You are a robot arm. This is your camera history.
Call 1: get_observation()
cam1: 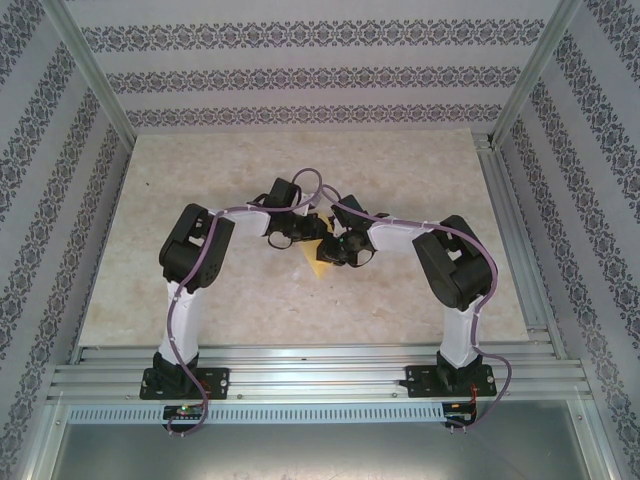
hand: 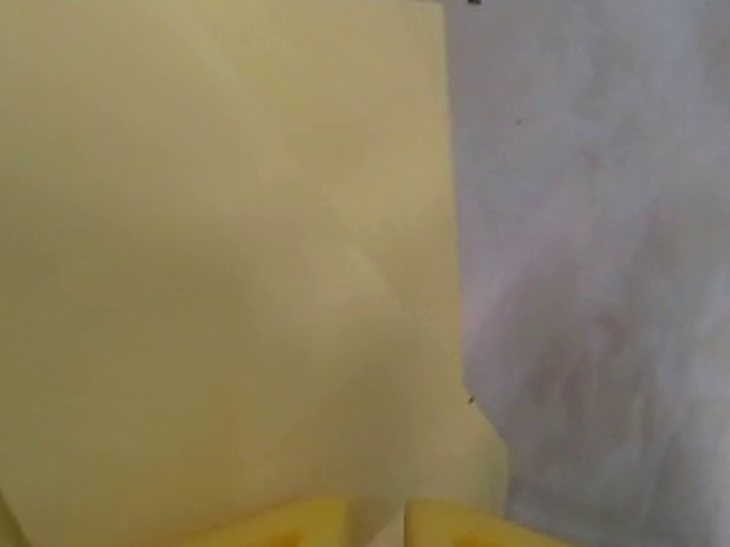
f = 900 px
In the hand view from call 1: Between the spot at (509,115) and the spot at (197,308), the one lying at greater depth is the spot at (509,115).
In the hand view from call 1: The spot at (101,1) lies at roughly 77 millimeters from the camera.
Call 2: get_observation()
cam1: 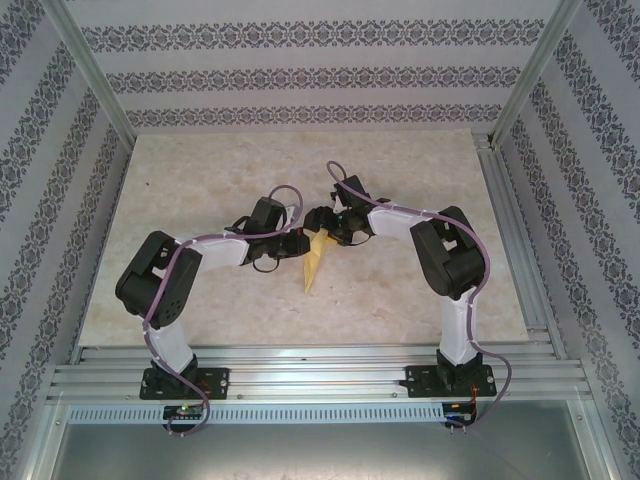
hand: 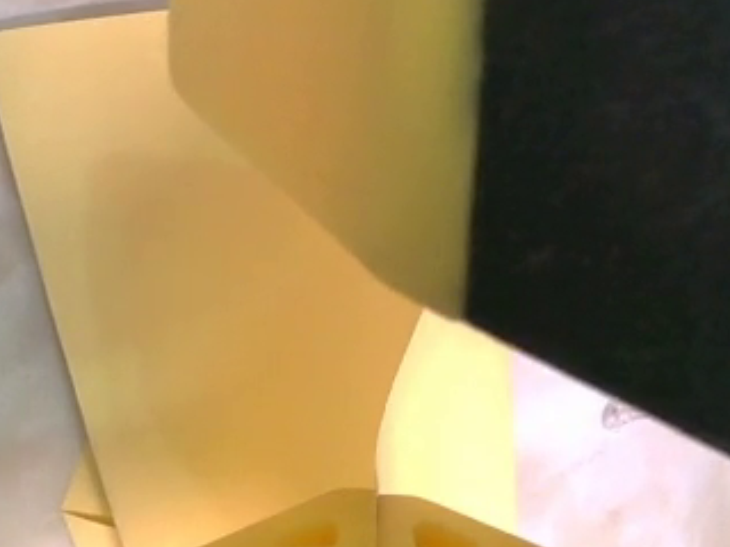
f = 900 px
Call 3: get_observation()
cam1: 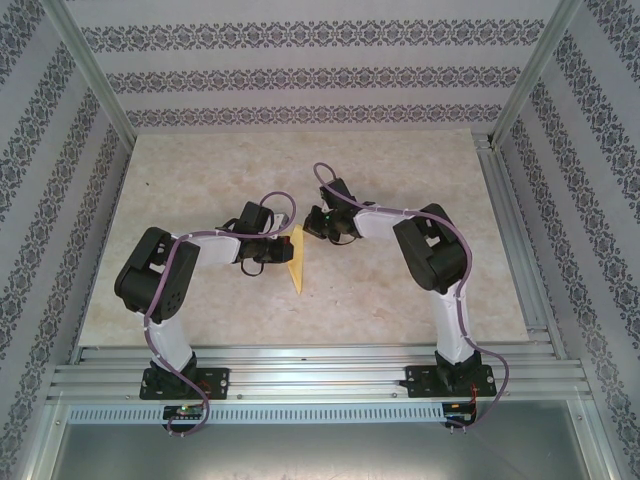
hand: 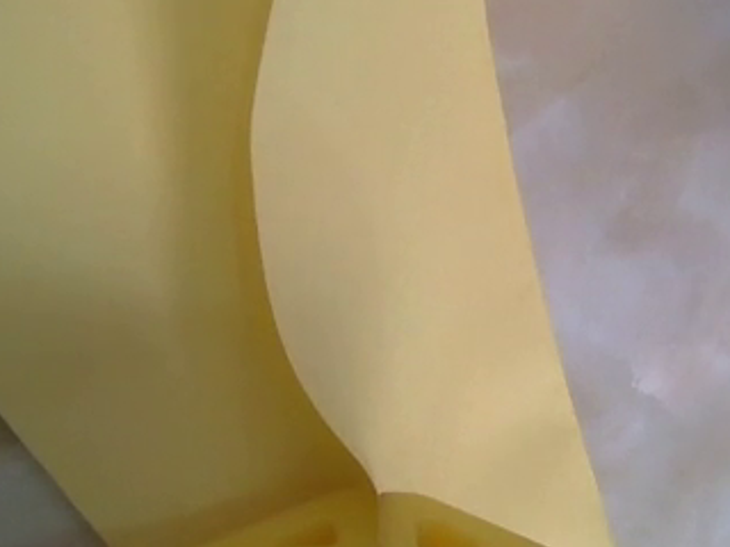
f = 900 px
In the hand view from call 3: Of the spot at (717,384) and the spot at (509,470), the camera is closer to the spot at (509,470).
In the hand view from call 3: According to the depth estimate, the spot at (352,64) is 89 millimeters from the camera.
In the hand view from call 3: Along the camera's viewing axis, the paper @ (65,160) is 77 millimeters out.
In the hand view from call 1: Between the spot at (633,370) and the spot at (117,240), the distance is 95 millimeters.
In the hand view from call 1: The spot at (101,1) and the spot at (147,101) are 10 millimeters apart.
